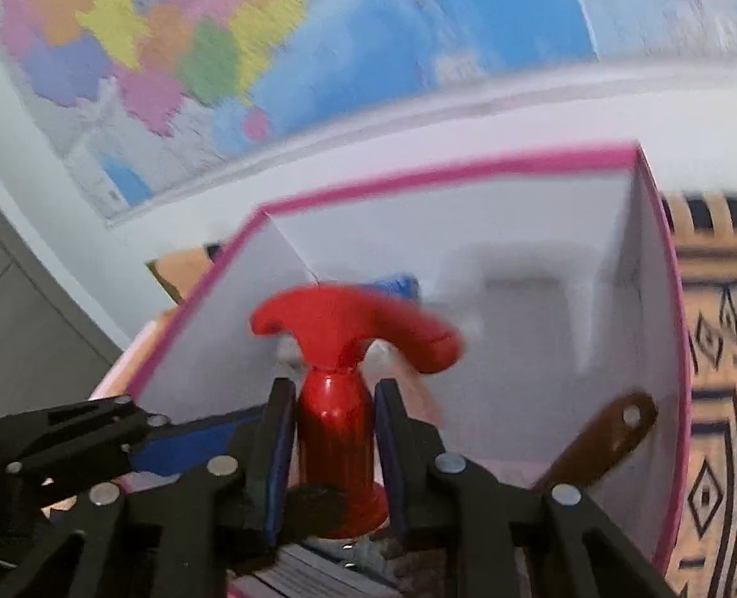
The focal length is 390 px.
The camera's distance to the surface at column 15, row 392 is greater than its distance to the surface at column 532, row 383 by 68.9 centimetres.
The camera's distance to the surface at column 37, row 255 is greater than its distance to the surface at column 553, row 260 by 76.6 centimetres.
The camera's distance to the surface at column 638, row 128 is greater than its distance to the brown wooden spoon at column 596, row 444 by 5.1 centimetres.
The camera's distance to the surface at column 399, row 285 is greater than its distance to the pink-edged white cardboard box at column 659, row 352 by 16.5 centimetres.
